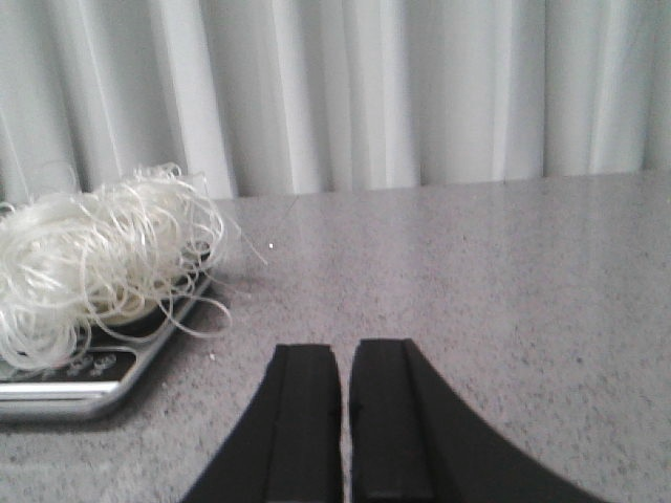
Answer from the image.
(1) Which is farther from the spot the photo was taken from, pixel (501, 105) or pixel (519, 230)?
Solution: Pixel (501, 105).
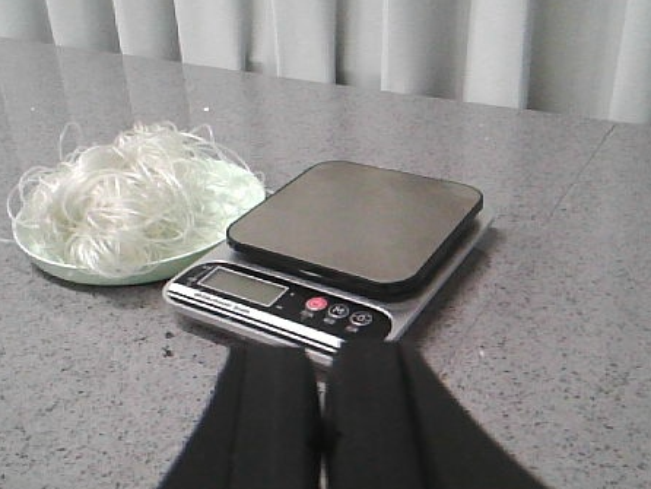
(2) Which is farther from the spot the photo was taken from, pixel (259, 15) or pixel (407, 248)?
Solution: Pixel (259, 15).
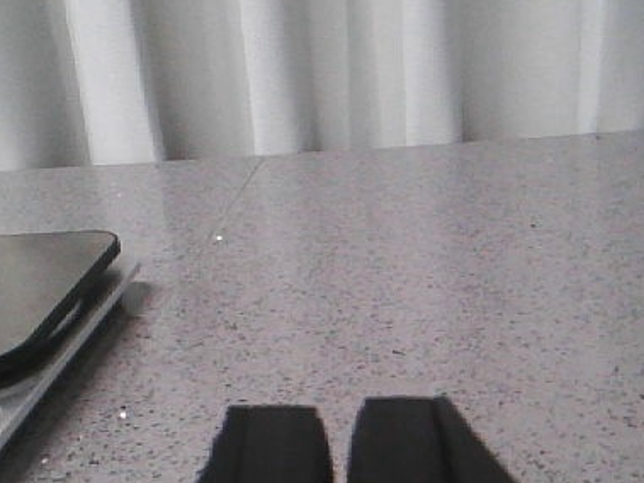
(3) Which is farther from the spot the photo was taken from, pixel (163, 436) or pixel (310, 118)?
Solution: Pixel (310, 118).
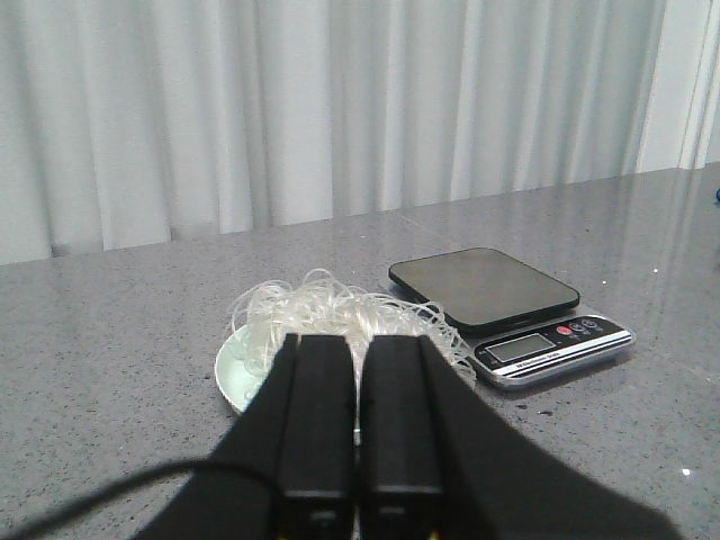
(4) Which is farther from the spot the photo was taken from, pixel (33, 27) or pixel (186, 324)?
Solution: Pixel (33, 27).
